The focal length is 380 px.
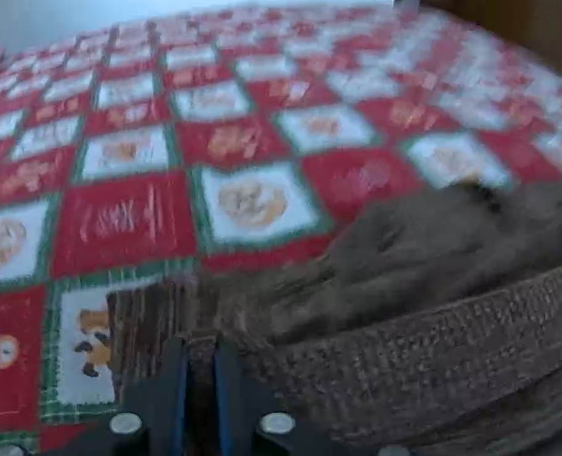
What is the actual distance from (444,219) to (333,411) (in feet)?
0.522

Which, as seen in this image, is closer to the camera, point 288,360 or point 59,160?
point 288,360

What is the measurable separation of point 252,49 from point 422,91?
0.288m

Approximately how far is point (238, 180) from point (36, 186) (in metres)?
0.173

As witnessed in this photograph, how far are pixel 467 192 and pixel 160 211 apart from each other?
232 mm

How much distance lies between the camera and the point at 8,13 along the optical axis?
1185 millimetres

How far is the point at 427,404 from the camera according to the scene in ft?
0.504

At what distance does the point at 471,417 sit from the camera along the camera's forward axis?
0.488 feet

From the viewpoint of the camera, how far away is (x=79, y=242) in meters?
0.228

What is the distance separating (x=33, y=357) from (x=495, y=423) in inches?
9.47

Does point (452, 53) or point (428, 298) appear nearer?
point (428, 298)

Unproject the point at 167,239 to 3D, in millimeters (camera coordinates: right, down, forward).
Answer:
(-72, 7, 236)

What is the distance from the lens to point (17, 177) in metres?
0.288

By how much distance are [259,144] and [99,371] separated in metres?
0.237

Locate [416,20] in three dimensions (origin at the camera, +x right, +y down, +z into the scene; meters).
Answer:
(0.395, -0.554, 0.875)

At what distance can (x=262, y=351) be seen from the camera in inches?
6.45

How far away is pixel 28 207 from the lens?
0.253 metres

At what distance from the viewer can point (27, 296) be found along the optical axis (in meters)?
0.191

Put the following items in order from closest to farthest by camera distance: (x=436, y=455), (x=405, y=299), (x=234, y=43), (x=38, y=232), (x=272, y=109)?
1. (x=436, y=455)
2. (x=405, y=299)
3. (x=38, y=232)
4. (x=272, y=109)
5. (x=234, y=43)

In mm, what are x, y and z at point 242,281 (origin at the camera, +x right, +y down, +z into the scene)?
(-21, 29, 208)

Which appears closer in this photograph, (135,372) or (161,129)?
(135,372)

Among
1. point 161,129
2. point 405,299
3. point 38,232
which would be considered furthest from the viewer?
point 161,129

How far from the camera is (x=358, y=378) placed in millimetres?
160
